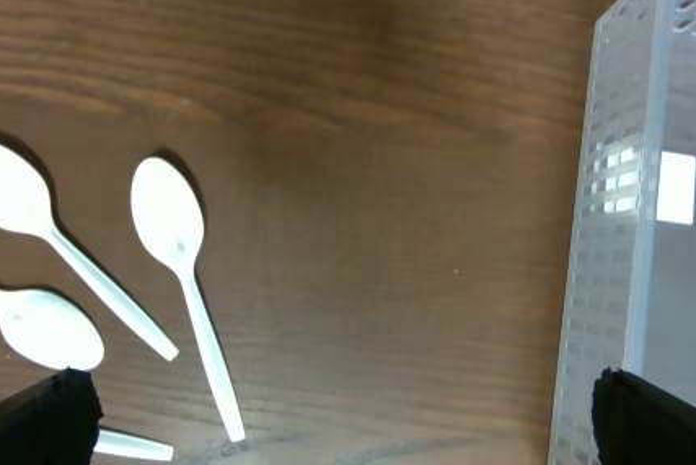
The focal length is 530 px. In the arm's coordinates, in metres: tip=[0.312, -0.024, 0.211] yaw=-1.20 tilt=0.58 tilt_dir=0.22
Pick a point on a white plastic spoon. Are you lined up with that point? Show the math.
White plastic spoon: at (167, 212)
Spot straight below the gripper: (298, 313)
Gap right in the picture: about -0.077 m
Gap up in the picture: about 0.058 m
Picture right, in the arm's axes = (cos(yaw), sin(yaw)) = (cos(-1.20), sin(-1.20)) = (0.362, -0.932)
Picture up, in the arm's axes = (-sin(yaw), cos(yaw)) = (0.932, 0.362)
Move = gap right * picture right + gap up * picture up = -0.077 * (0.362, -0.932) + 0.058 * (0.932, 0.362) = (0.026, 0.093) m
Goal = tip + move = (0.312, -0.024) + (0.026, 0.093) = (0.338, 0.069) m
Distance to move = sqrt(0.026^2 + 0.093^2) = 0.097 m
Lined up (within 0.02 m)? 0.097 >= 0.02, so no
